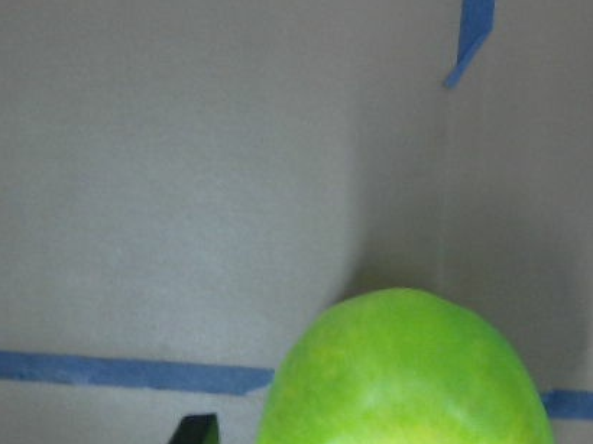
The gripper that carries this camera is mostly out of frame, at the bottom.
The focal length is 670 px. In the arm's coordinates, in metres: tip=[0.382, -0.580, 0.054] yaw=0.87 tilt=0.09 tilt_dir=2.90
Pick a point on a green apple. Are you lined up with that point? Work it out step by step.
Green apple: pixel (405, 412)
Where the gripper would land: (419, 424)
Gap right in the picture ≈ -0.003 m
Gap up in the picture ≈ 0.005 m
Picture right, in the arm's axes = (cos(yaw), sin(yaw)) = (cos(0.87), sin(0.87)) = (0.645, 0.764)
Picture up, in the arm's axes = (-sin(yaw), cos(yaw)) = (-0.764, 0.645)
Move = gap right × picture right + gap up × picture up = -0.003 × (0.645, 0.764) + 0.005 × (-0.764, 0.645) = (-0.006, 0.001) m
New position = tip + move = (0.382, -0.580) + (-0.006, 0.001) = (0.376, -0.579) m
Distance to move = √((-0.006)² + 0.001²) = 0.006 m
Lined up (within 0.02 m)? 0.006 < 0.02, so yes
